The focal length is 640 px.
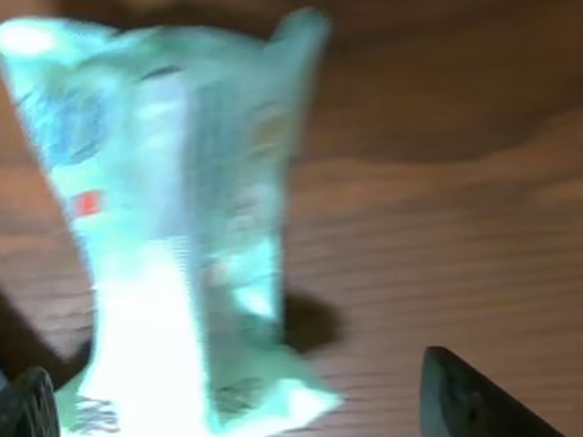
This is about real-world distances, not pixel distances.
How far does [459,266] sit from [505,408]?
116 mm

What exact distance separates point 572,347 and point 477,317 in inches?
1.10

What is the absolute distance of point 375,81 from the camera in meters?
0.185

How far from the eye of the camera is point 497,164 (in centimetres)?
18.9

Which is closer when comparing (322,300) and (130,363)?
(130,363)

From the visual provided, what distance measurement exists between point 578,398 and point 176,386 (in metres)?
0.119

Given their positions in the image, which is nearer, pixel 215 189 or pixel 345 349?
pixel 215 189

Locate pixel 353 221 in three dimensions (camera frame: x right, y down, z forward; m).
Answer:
(0.017, 0.001, 0.189)

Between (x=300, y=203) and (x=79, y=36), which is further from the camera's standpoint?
(x=300, y=203)

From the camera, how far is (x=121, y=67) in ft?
0.490

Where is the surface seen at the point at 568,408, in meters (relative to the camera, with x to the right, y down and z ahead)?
(0.079, 0.054, 0.197)

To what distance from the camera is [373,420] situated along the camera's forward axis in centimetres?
19.6

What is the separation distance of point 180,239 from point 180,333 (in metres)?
0.022

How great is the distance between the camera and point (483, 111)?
187 millimetres

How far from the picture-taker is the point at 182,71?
149mm

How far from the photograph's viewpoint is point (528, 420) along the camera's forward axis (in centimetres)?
7.6

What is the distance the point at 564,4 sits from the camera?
184 mm

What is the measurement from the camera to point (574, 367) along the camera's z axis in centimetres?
19.6

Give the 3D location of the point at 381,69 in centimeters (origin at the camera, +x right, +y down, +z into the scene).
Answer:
(2.5, -4.3, 18.5)

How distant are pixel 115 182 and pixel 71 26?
0.042m

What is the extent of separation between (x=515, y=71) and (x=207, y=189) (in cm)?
9.6
